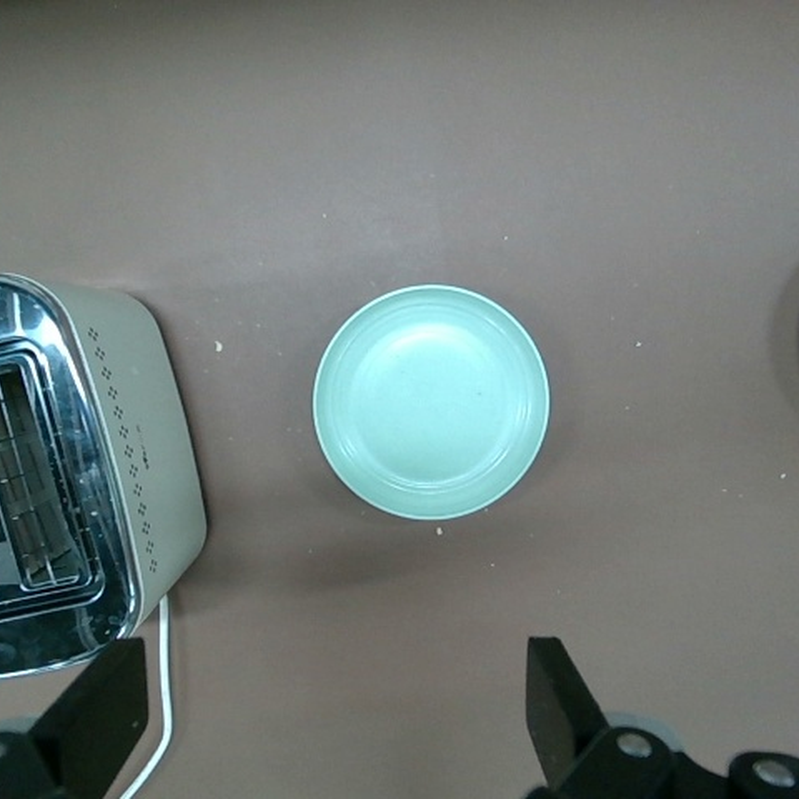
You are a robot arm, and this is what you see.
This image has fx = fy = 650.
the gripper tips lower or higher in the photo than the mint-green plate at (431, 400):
lower
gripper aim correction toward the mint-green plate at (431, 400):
5.5 centimetres to the right, 3.3 centimetres up
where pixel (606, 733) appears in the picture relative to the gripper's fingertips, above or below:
below
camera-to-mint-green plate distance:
55.8 centimetres
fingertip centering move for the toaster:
18.5 centimetres to the left, 6.0 centimetres up
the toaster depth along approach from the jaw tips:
22.1 centimetres
